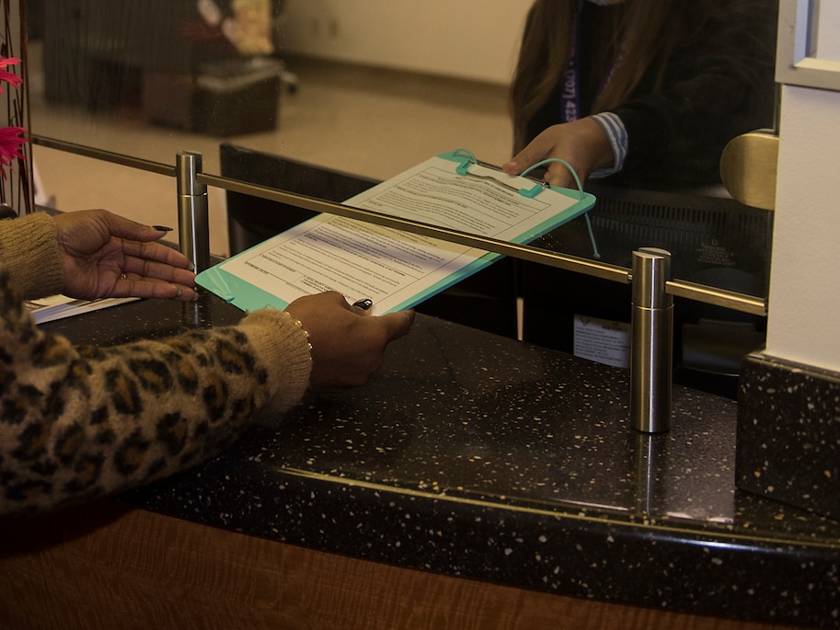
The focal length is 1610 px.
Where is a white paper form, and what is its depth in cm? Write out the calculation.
Location: (395, 250)
Opposite edges: (207, 287), (582, 195)
Size in pixels = √((582 - 207)² + (287 - 195)²) = 386 px
Physical size ≈ 33.4 cm
Distance = focal length × physical size / size in pixels = 1610 × 33.4 / 386 = 139.3 cm
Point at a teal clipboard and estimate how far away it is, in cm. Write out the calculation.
Location: (271, 302)
Opposite edges: (194, 280), (592, 206)
Size in pixels = √((592 - 194)² + (280 - 206)²) = 405 px
Physical size ≈ 36.0 cm
Distance = focal length × physical size / size in pixels = 1610 × 36.0 / 405 = 143.1 cm
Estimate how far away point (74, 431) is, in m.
1.005
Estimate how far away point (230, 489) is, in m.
1.187
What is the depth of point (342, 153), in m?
1.490
